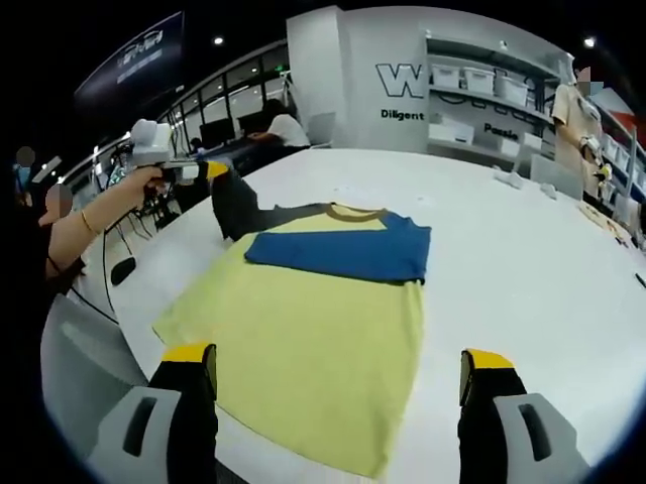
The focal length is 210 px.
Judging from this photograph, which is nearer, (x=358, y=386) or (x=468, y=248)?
(x=358, y=386)

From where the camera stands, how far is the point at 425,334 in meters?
0.21

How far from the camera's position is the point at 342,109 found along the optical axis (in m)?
2.04

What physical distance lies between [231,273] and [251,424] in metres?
0.24

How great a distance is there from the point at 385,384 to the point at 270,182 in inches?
27.58

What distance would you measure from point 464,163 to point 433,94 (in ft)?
5.90

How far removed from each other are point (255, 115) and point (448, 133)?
292.0cm

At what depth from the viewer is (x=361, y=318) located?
243 millimetres

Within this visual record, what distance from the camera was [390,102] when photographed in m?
2.05

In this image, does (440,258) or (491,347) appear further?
(440,258)

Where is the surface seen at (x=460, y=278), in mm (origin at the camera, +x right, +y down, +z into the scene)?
(185, 39, 274)

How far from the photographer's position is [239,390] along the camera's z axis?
174 millimetres

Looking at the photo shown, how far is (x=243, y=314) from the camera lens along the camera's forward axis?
25.9cm

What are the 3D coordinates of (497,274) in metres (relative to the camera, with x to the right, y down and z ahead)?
(0.259, 0.035, 0.268)

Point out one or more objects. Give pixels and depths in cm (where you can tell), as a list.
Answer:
- dark grey sleeve [242, 207]: 39.2 cm
- white table [525, 252]
- yellow shirt [313, 344]: 22.0 cm

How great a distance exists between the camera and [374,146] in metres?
2.46

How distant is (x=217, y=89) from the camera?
9.744 feet

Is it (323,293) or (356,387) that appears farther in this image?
(323,293)
